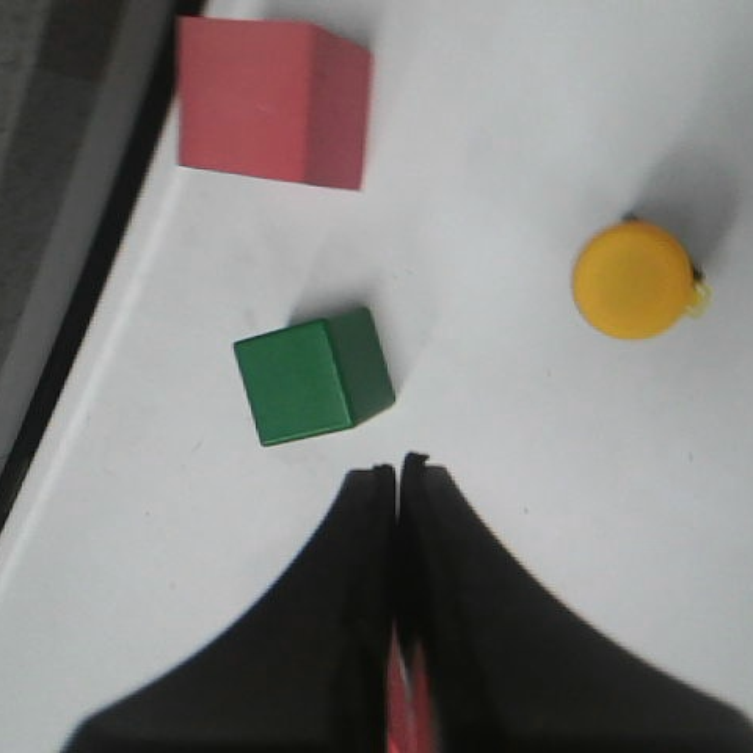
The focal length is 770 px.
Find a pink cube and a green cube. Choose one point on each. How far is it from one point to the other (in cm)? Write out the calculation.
Pink cube: pixel (272, 90), depth ≈ 30.3 cm
Green cube: pixel (314, 375), depth ≈ 32.6 cm
Offset across the image ≈ 11.4 cm
Depth offset = 32.6 - 30.3 = 2.3 cm
Total distance = √(offset across the image² + depth offset²) = √(11.4² + 2.3²) = 11.6 cm
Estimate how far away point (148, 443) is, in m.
0.43
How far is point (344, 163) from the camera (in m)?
0.34
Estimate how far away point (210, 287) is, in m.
0.40
